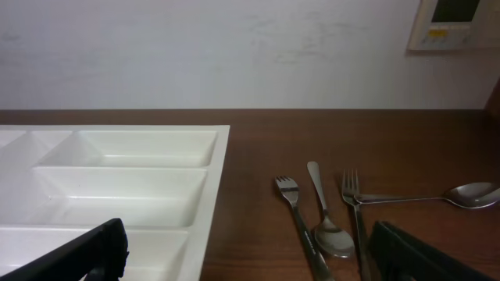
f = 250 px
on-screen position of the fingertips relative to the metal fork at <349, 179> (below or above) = Below.
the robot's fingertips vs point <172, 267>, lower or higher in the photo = Higher.
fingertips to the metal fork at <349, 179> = 13.2 inches.
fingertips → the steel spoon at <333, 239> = 8.6 inches.
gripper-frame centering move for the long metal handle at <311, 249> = 2.8 inches right, 6.2 inches down.
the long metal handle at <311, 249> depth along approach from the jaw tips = 5.3 inches.
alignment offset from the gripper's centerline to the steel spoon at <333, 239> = 3.7 inches right, 5.6 inches down.
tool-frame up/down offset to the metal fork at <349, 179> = 5.8 inches down.
